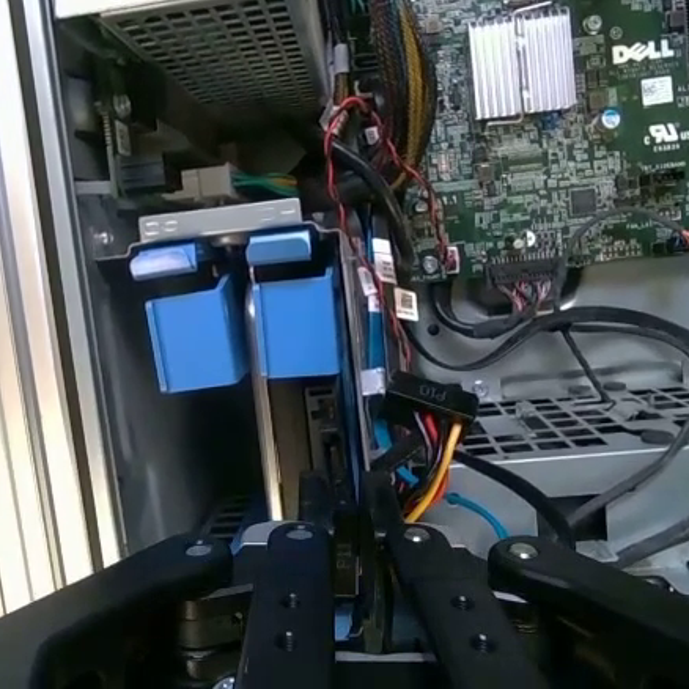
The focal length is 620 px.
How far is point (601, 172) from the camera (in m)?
0.28
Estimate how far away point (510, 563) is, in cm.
10.2
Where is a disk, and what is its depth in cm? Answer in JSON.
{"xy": [291, 445], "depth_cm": 17.6}
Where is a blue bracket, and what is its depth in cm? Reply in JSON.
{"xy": [299, 329], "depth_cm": 16.7}
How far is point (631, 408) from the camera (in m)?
0.27
